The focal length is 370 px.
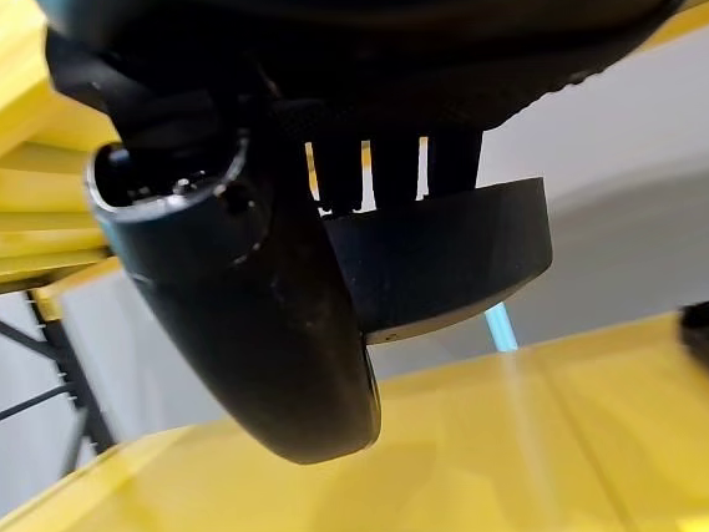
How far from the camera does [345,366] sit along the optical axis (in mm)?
68

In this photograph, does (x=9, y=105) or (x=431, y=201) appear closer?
(x=431, y=201)

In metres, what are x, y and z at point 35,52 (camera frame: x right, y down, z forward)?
(-0.149, -0.099, 0.175)

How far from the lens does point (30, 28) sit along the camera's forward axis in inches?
6.85

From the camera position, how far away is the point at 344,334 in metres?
0.07

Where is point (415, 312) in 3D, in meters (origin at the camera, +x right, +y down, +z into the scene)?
(0.014, 0.010, 0.083)

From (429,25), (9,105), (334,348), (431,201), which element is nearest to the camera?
(429,25)

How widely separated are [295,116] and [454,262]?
0.05m

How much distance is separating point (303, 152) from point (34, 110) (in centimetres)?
21.2

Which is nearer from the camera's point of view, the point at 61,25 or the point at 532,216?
the point at 61,25

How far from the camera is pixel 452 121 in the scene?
0.07 metres

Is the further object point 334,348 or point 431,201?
point 431,201

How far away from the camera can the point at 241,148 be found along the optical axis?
0.168ft

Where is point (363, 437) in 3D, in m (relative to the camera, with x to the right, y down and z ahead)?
(0.002, 0.037, 0.080)

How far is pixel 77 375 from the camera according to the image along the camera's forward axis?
0.77 meters

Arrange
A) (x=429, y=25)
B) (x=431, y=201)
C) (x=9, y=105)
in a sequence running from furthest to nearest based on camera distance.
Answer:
(x=9, y=105) → (x=431, y=201) → (x=429, y=25)

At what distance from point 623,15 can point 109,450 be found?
97.9 centimetres

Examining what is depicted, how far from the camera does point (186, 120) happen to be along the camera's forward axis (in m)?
0.05

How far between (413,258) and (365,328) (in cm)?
1.9

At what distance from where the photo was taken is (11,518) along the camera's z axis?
59.3 cm

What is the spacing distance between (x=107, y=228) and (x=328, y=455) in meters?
0.06

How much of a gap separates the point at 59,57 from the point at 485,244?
0.08 meters

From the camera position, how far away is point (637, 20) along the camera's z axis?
0.04m
